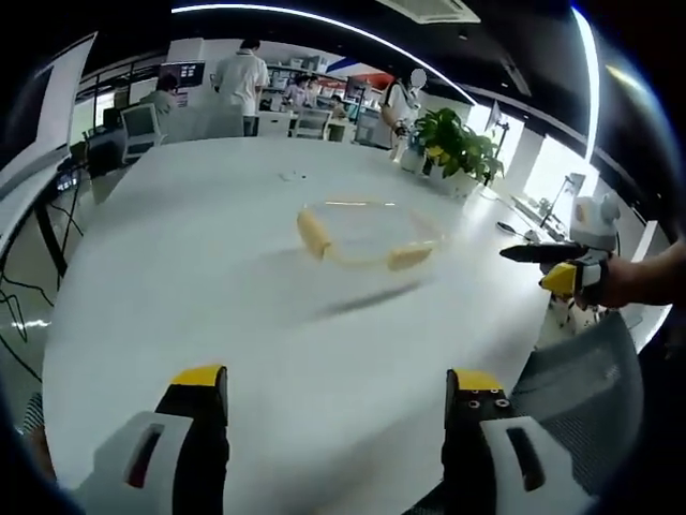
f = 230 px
Question: The spot at (519, 159) closer than the spot at (347, 363)?
Answer: no

Question: The spot at (226, 293) vs the spot at (487, 319): is the first one nearer the camera?
Answer: yes

Question: Can you tell how far the spot at (221, 387) is from the camera?
Answer: 0.083 metres

